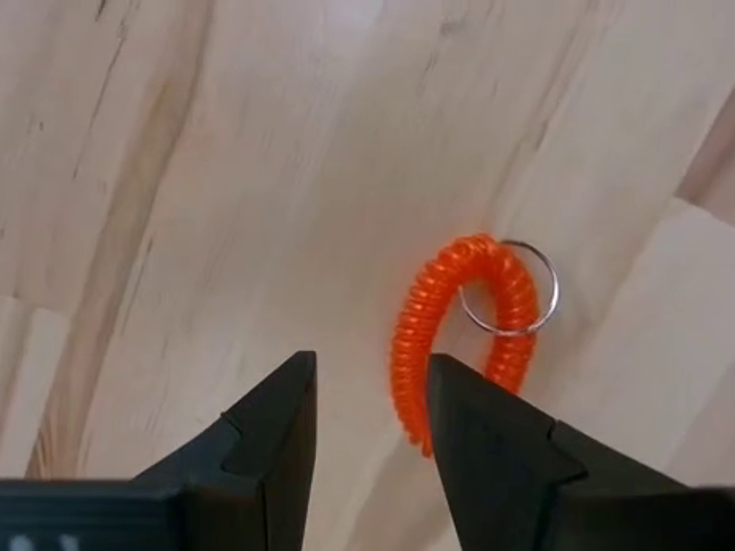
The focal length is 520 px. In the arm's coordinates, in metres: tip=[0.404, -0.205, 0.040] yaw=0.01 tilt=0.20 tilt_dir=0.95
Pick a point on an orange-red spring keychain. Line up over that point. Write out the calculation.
Orange-red spring keychain: pixel (464, 331)
Going straight down, the gripper lands at: (358, 341)
Offset right in the picture ≈ 0.028 m
Offset up in the picture ≈ 0.003 m
Picture right, in the arm's axes = (cos(yaw), sin(yaw)) = (cos(0.01), sin(0.01)) = (1.000, 0.010)
Picture up, in the arm's axes = (-sin(yaw), cos(yaw)) = (-0.010, 1.000)
Move = offset right * picture right + offset up * picture up = 0.028 * (1.000, 0.010) + 0.003 * (-0.010, 1.000) = (0.028, 0.003) m
Target = tip + move = (0.404, -0.205) + (0.028, 0.003) = (0.432, -0.202) m
Length of the move = sqrt(0.028^2 + 0.003^2) = 0.028 m
Lined up before moving (within 0.02 m)? 0.028 >= 0.02, so no
